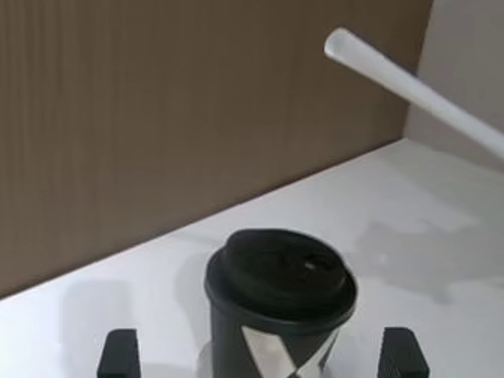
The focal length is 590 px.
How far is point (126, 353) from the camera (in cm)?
16.7
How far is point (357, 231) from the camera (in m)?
0.57
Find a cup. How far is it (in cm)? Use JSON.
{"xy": [281, 291], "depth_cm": 31.0}
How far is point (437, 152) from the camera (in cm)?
78.0
